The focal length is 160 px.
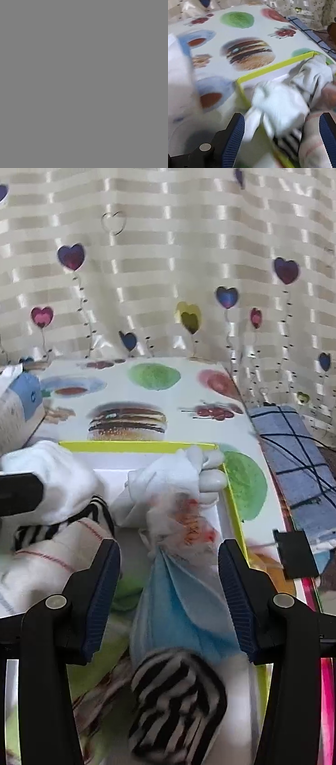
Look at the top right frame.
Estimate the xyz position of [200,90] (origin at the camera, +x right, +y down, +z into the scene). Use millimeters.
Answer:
(-85, 12, 251)

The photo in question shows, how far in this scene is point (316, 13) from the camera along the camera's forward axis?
749 millimetres

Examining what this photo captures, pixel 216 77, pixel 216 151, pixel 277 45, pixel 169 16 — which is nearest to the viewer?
pixel 216 151

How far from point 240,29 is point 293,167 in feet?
1.040

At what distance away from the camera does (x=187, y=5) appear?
1.541 ft

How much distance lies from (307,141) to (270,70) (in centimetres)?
13.1

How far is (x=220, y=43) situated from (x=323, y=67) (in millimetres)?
220

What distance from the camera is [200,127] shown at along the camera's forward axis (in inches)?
5.91

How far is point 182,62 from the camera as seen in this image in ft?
0.606

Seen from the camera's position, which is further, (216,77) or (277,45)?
(277,45)

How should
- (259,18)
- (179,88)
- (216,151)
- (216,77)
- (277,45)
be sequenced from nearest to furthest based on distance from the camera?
1. (216,151)
2. (179,88)
3. (216,77)
4. (277,45)
5. (259,18)

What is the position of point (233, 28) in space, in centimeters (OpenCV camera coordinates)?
(-4.8, -13.2, 36.5)

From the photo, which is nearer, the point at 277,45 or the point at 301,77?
the point at 301,77

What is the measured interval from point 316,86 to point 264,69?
80 millimetres

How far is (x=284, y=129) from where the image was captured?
145 mm

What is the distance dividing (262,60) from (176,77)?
17.2 centimetres

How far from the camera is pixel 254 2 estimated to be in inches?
18.38

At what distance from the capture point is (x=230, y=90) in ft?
0.826

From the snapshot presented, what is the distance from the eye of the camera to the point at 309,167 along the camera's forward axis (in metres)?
0.123

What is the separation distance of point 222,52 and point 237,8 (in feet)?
0.679

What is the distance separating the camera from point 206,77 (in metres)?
0.270

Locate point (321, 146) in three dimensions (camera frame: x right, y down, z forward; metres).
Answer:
(0.062, 0.059, 0.128)

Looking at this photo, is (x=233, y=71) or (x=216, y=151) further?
(x=233, y=71)
